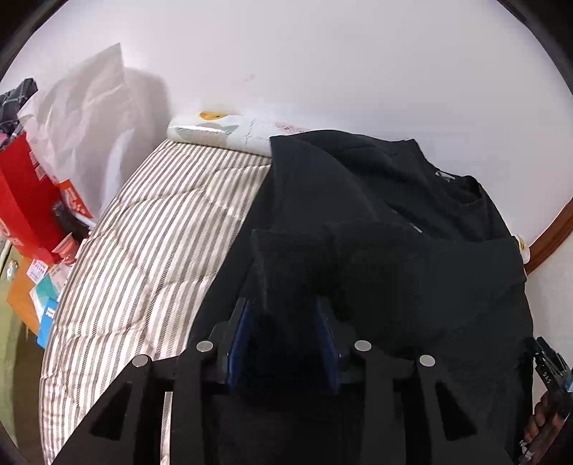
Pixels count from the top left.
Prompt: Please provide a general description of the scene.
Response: A black garment is spread over a bed with a striped cover, which stands against a plain, pale wall. To the left of the bed are a white plastic bag, a bright red item and an assortment of smaller objects. Dark gripper fingers extend into the view from the bottom of the image.

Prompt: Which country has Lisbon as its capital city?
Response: Portugal

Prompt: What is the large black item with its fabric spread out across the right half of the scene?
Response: A black garment

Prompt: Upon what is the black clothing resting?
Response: The striped bed

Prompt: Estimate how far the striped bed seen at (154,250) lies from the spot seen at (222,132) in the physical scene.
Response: Straight line: 16.8 cm.

